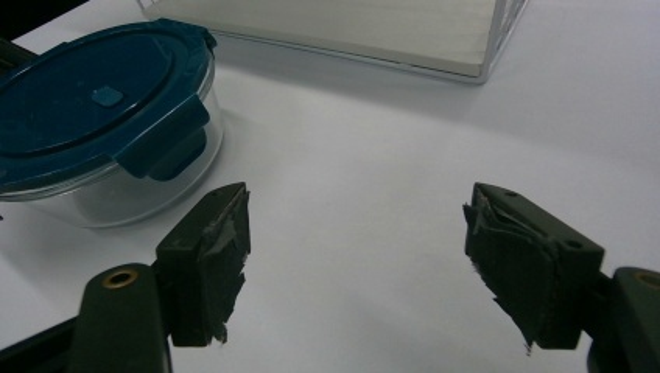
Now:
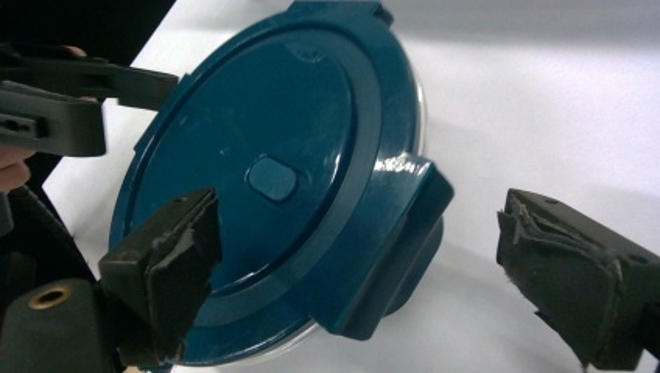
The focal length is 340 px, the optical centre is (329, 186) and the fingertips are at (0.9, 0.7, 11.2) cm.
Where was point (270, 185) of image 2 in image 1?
[104, 99]
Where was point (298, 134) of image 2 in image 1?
[133, 77]
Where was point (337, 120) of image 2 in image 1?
[158, 73]
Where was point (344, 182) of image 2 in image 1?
[151, 101]
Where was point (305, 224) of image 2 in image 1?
[118, 116]
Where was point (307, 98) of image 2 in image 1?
[145, 63]
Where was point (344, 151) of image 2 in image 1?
[156, 86]
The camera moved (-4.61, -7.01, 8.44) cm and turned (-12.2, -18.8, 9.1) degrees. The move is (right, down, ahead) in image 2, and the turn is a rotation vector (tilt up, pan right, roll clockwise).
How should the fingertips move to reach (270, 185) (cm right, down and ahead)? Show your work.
In image 1: (104, 99)
Lens distortion: small
Without the rotation = (104, 99) rotated by (12.2, 18.8, -9.1) degrees = (216, 62)
Parallax in y = 62 - 185 = -123 px
Pixels from centre = 62 - 186 = -124 px
Depth = (focal length * move down - pixels from centre * move ahead) / parallax = (340 * (-7.01) - (-124) * 8.44) / (-123) = (-2383.4 - (-1046.56)) / (-123) = -1336.84 / (-123) = 10.9 cm
Right of the camera = (x - centre x) * depth / focal length = (270 - 329) * 10.9 / 340 = -1.9 cm
Down from the camera = (y - centre y) * depth / focal length = (185 - 186) * 10.9 / 340 = 0.0 cm
From the fingertips = (right, down, depth) - fingertips = (-1.9, 0.0, 10.9) - (0.9, 0.7, 11.2) = (-2.8, -0.7, -0.3) cm
Between the fingers? maybe
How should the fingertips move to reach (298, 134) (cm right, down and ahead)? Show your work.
In image 1: (133, 77)
Lens distortion: small
Without the rotation = (133, 77) rotated by (12.2, 18.8, -9.1) degrees = (234, 34)
Parallax in y = 34 - 134 = -100 px
Pixels from centre = 34 - 186 = -152 px
Depth = (focal length * move down - pixels from centre * move ahead) / parallax = (340 * (-7.01) - (-152) * 8.44) / (-100) = (-2383.4 - (-1282.88)) / (-100) = -1100.52 / (-100) = 11.0 cm
Right of the camera = (x - centre x) * depth / focal length = (298 - 329) * 11.0 / 340 = -1.0 cm
Down from the camera = (y - centre y) * depth / focal length = (134 - 186) * 11.0 / 340 = -1.7 cm
From the fingertips = (right, down, depth) - fingertips = (-1.0, -1.7, 11.0) - (0.9, 0.7, 11.2) = (-1.9, -2.4, -0.2) cm
Between the fingers? no
